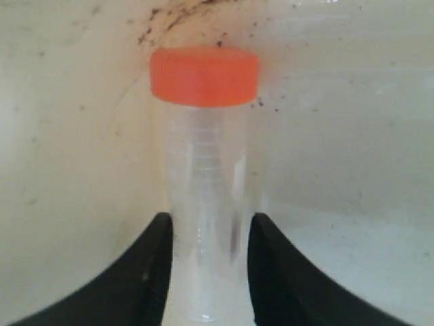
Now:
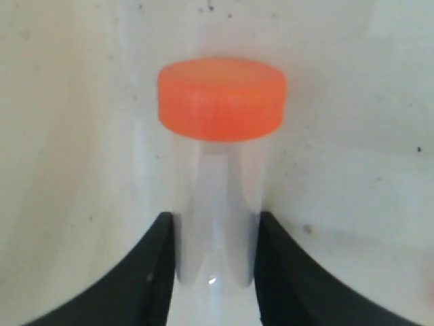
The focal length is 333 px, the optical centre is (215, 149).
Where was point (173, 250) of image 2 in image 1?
on the gripper
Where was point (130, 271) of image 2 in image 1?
on the gripper
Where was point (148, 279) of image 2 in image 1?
on the gripper
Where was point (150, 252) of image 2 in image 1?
on the gripper
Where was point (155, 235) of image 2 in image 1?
on the gripper
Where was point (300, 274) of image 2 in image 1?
on the gripper
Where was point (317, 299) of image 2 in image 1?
on the gripper
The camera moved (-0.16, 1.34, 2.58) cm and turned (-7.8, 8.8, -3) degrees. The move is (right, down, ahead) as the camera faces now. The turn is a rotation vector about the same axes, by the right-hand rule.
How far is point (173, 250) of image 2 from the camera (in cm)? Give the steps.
Match in image 1: it moves with the camera, so can't triangulate
Estimated depth ≈ 10.5 cm
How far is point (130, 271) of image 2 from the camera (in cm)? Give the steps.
Match in image 1: it moves with the camera, so can't triangulate
Estimated depth ≈ 7.9 cm
